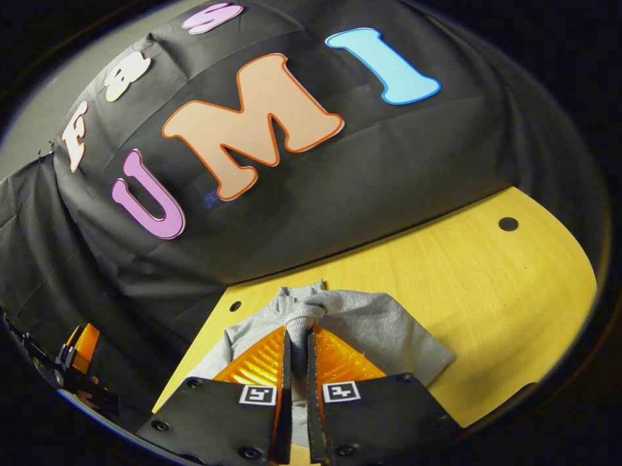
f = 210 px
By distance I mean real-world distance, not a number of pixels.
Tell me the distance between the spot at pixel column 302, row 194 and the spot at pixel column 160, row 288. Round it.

0.73 meters

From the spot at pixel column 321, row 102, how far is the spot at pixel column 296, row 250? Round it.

0.45 meters

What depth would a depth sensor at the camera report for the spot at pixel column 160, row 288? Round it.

0.69 meters

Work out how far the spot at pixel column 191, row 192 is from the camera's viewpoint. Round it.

0.50 meters

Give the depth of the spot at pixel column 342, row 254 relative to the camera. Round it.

0.61 meters

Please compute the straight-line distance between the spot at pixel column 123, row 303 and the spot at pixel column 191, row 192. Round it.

0.74 meters

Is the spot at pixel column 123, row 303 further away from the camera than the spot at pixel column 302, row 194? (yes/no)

yes

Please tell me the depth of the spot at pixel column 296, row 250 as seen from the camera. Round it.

0.60 meters

